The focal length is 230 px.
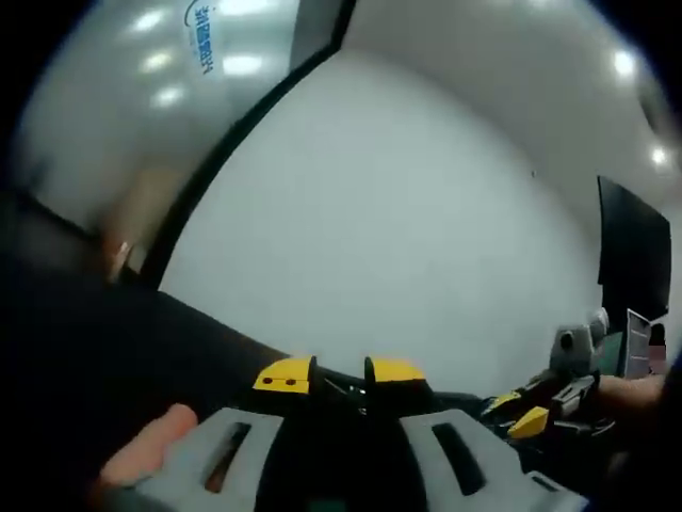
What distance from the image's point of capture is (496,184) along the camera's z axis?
3.161 ft

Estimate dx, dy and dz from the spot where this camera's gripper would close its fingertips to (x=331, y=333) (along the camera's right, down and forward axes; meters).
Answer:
(-0.039, 0.181, 0.512)

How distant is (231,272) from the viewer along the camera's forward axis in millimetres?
604

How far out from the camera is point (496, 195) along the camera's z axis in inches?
37.08

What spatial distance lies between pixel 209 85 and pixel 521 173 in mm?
1680

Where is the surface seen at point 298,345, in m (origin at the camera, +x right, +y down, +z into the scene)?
(-0.137, 0.261, 0.607)

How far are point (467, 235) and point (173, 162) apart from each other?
106.5cm

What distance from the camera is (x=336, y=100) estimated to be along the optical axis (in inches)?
33.01

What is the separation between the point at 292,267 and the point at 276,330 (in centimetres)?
19.1

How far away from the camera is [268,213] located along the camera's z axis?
26.28 inches

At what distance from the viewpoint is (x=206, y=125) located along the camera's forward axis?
0.501m

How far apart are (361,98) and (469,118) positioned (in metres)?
0.718

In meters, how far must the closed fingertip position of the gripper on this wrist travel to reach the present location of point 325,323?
0.539

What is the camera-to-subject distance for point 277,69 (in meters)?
0.657

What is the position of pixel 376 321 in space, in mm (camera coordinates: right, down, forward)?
(94, 207, 674)

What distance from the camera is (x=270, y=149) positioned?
2.350 feet

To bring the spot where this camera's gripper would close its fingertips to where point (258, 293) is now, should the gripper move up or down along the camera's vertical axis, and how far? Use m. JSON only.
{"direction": "down", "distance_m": 0.063}

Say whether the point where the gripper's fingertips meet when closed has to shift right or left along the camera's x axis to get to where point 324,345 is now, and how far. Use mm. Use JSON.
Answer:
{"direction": "left", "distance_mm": 61}

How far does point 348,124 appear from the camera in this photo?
81.9cm

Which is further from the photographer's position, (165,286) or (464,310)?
(464,310)

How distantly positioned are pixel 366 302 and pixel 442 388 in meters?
0.460

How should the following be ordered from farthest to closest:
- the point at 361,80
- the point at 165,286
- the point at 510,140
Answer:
the point at 510,140 > the point at 361,80 > the point at 165,286

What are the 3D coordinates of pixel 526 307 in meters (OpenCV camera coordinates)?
(0.921, 0.270, 0.853)

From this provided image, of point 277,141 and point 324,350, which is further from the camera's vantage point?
point 277,141

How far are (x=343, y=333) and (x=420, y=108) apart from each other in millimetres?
1120

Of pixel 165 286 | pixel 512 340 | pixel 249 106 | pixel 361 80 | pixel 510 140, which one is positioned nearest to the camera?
pixel 165 286
